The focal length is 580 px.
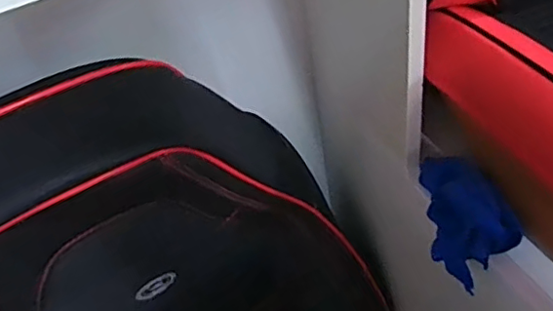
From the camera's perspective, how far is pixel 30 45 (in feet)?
1.82

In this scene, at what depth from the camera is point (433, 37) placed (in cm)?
54.6

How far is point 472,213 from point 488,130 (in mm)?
78

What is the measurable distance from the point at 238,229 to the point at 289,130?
0.509ft

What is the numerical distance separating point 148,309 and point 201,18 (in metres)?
0.34

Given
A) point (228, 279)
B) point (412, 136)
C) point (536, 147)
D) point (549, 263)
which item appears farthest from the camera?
point (228, 279)

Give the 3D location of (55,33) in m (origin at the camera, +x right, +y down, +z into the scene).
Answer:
(-0.199, -0.111, 0.554)

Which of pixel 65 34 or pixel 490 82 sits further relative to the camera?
pixel 65 34

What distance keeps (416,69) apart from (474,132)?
8.8cm

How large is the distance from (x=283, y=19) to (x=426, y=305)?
1.377ft

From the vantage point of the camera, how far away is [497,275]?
53.1 centimetres

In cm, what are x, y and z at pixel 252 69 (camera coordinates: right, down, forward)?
(-2.7, -10.1, 68.6)

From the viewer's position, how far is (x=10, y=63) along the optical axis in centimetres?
57.6

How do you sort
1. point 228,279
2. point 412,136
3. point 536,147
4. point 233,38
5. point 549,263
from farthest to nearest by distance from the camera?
point 228,279
point 233,38
point 412,136
point 549,263
point 536,147

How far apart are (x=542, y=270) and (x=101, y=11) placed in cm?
47.9

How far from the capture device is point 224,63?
2.170 feet

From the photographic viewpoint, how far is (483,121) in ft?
1.67

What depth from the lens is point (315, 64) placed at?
72.1 cm

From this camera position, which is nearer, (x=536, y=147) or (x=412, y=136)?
(x=536, y=147)

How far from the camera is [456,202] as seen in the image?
0.52 meters

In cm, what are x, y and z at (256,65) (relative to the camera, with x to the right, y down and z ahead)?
(-2.3, -10.6, 68.7)

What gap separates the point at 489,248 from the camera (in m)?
0.49

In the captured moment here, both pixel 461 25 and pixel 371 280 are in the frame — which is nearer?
pixel 461 25
